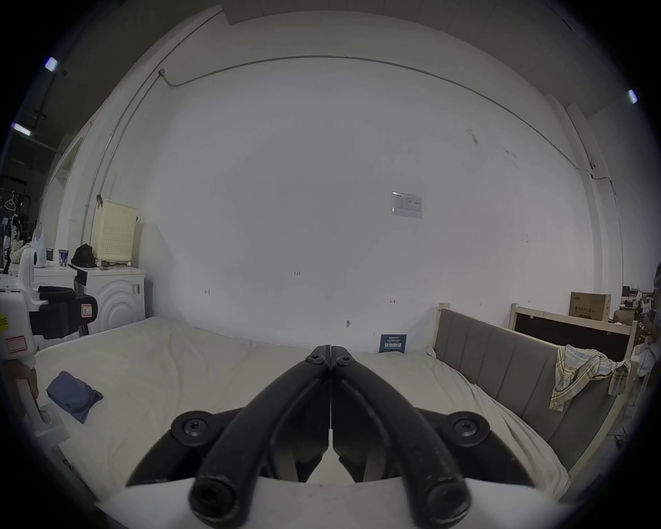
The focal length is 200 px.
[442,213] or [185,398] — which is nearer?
[185,398]

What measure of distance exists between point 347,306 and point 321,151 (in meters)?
1.05

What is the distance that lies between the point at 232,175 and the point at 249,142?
0.30 metres

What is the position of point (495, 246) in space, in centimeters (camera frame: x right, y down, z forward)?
(131.9, -15.0, 119.6)

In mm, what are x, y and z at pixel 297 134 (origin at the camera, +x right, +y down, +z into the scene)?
(-240, -951, 1212)

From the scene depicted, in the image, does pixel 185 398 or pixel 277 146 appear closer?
pixel 185 398

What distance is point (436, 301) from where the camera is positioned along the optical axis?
3.883ft

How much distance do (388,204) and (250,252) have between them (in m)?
0.95

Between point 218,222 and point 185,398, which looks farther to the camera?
point 218,222

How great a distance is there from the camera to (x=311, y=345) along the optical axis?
1172mm

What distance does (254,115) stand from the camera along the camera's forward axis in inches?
47.89

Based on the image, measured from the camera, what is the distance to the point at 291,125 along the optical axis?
121.3 cm

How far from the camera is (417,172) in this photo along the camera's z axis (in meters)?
1.21

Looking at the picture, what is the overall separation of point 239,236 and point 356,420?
1.31 metres

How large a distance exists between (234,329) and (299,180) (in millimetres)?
1084

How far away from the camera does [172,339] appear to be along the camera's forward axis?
2.676 ft

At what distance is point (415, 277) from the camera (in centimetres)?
119.0

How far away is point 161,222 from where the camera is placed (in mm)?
1206

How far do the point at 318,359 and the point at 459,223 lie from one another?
1493mm

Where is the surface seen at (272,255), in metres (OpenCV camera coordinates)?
(-0.362, -0.057, 1.194)

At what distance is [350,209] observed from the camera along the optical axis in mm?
1202
